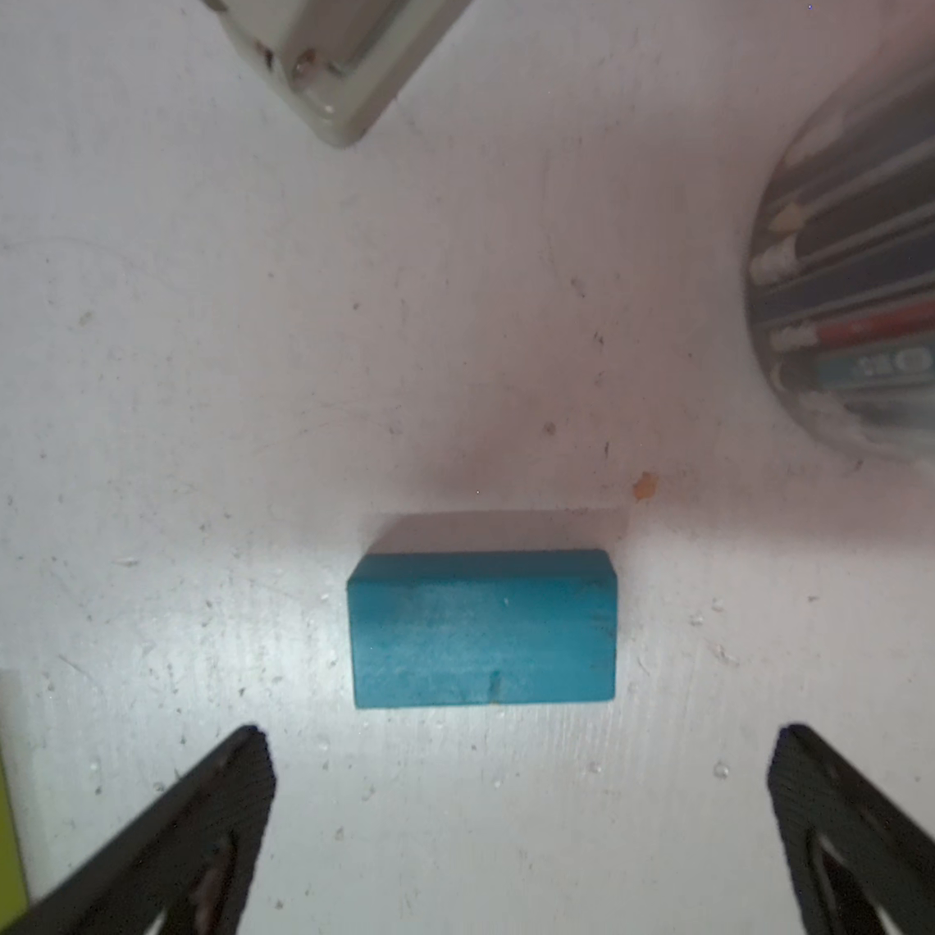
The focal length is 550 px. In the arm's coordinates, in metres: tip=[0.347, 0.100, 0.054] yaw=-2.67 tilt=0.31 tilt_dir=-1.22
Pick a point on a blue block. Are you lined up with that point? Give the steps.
Blue block: at (483, 628)
Spot straight below the gripper: (530, 660)
Error right in the image ≈ -0.011 m
Error up in the image ≈ 0.008 m
Image right, in the arm's axes = (cos(yaw), sin(yaw)) = (cos(-2.67), sin(-2.67)) = (-0.891, -0.454)
Image up, in the arm's axes = (-sin(yaw), cos(yaw)) = (0.454, -0.891)
Move = error right × image right + error up × image up = -0.011 × (-0.891, -0.454) + 0.008 × (0.454, -0.891) = (0.013, -0.002) m
New position = tip + move = (0.347, 0.100) + (0.013, -0.002) = (0.360, 0.098) m
Length of the move = √(0.013² + (-0.002)²) = 0.013 m
Lined up (within 0.02 m)? 0.013 < 0.02, so yes
